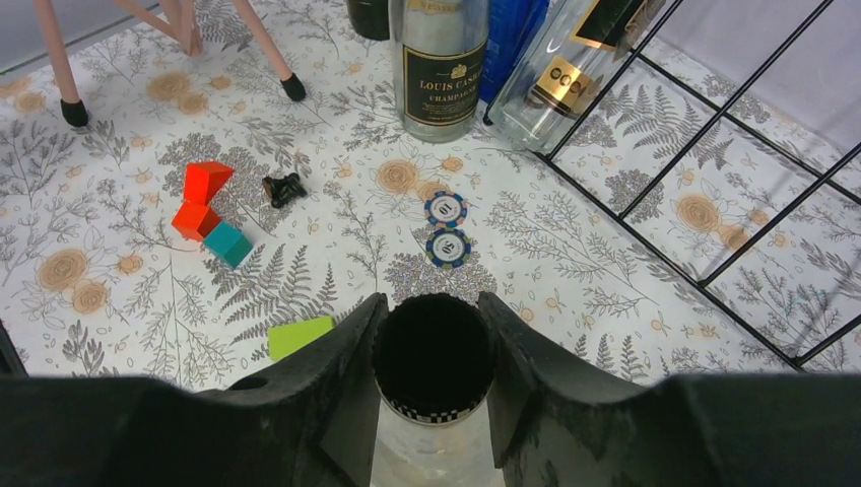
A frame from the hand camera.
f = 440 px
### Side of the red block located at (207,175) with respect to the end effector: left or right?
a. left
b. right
a. left

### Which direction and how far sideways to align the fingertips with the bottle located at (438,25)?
0.3 cm to the right

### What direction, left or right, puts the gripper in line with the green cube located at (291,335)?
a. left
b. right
a. left

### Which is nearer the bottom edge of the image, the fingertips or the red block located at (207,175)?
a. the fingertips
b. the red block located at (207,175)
a. the fingertips

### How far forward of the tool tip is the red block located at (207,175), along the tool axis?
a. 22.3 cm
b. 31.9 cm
a. 22.3 cm

